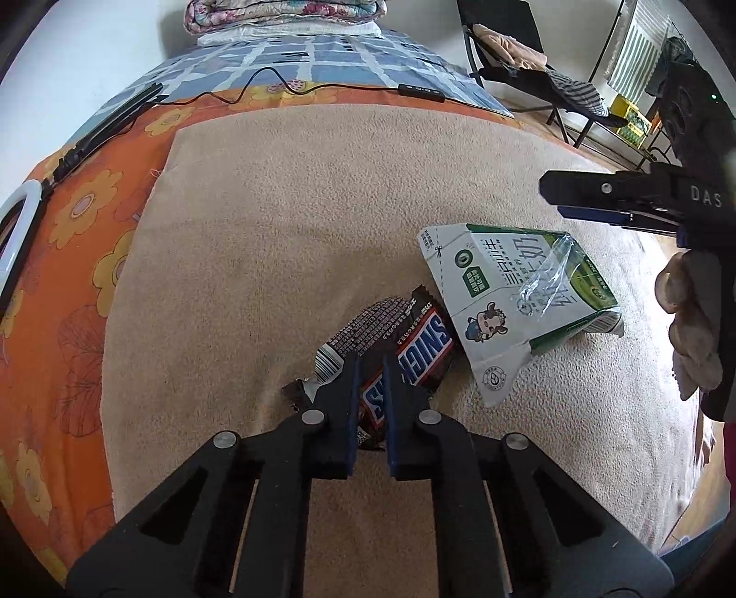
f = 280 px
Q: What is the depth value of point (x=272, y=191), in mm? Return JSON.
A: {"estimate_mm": 161}
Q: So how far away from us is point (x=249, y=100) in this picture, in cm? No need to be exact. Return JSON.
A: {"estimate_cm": 25}
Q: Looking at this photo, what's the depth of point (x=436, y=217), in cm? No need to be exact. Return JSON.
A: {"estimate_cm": 17}
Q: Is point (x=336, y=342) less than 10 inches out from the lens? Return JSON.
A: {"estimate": true}
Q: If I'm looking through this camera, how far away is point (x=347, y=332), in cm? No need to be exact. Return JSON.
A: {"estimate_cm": 12}
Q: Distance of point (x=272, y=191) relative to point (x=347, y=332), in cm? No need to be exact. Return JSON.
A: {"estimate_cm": 10}
